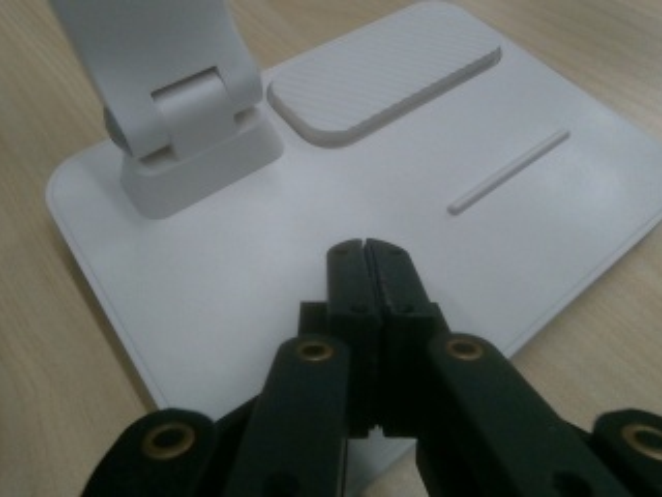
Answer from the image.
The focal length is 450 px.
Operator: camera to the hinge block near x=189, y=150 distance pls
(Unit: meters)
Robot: Roughly 0.116 meters
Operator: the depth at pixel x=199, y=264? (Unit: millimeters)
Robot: Roughly 118 millimeters
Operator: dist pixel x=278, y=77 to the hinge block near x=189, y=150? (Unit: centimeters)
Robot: Roughly 5.1 centimeters
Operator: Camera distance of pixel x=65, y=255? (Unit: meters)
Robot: Roughly 0.139 meters
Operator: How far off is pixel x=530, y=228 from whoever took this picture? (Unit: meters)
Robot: Roughly 0.130 meters
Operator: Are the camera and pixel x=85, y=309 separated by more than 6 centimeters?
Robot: Yes
